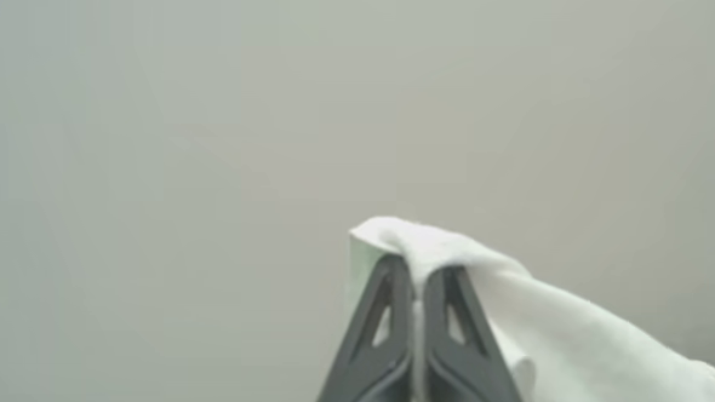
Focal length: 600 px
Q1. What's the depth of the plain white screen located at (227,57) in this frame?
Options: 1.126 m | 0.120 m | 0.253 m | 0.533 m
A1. 0.533 m

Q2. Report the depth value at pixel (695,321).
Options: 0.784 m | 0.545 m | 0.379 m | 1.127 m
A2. 0.784 m

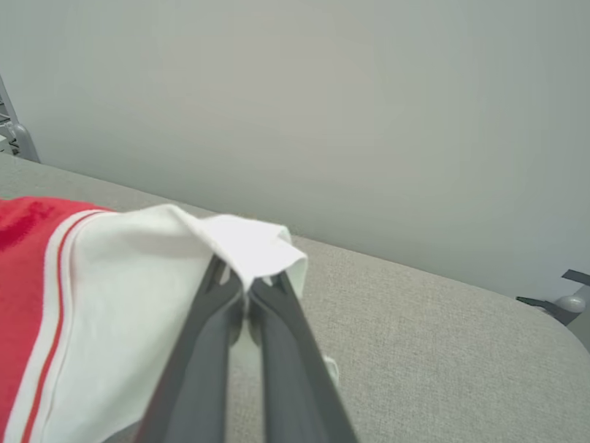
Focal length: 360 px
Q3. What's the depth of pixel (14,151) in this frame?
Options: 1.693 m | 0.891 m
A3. 0.891 m

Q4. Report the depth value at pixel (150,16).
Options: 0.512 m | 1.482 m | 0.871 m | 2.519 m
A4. 0.512 m

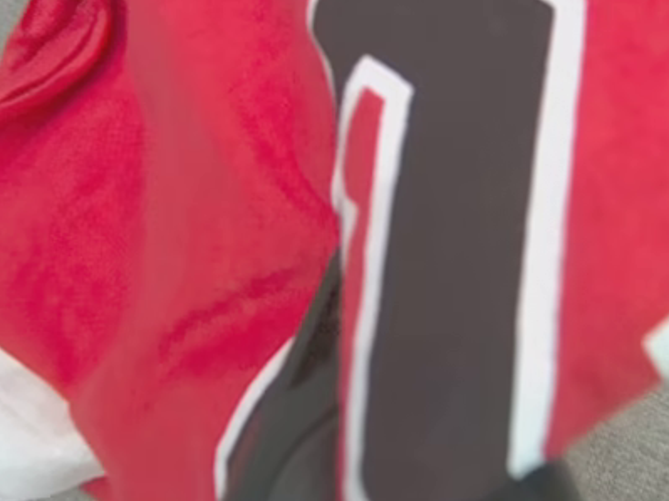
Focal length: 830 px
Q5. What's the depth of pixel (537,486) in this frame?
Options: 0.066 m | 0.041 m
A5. 0.066 m

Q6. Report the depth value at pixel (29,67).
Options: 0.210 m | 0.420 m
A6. 0.210 m

